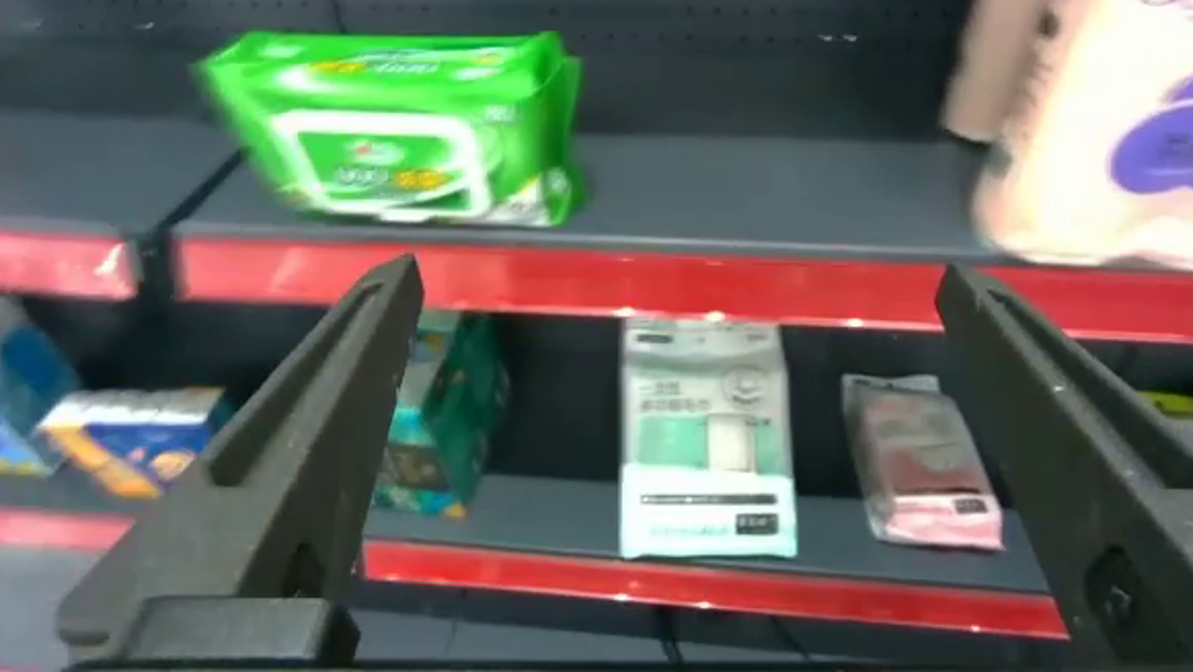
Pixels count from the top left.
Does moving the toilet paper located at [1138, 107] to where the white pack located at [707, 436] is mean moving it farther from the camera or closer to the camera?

Farther.

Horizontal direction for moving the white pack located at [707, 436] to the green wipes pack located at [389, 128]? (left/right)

Left.

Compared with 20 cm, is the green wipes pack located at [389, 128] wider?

No.

